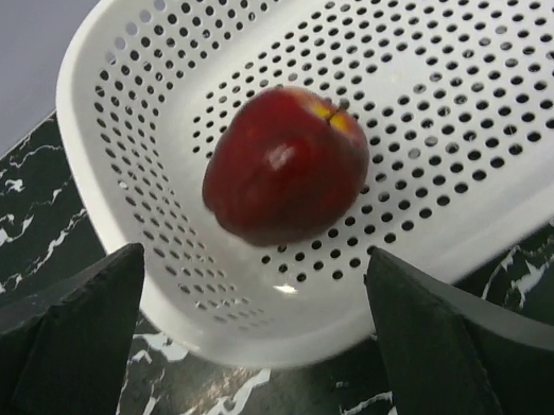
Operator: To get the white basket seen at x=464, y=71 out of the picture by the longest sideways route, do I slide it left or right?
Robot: left
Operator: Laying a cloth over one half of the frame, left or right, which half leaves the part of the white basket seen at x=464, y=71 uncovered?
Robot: left
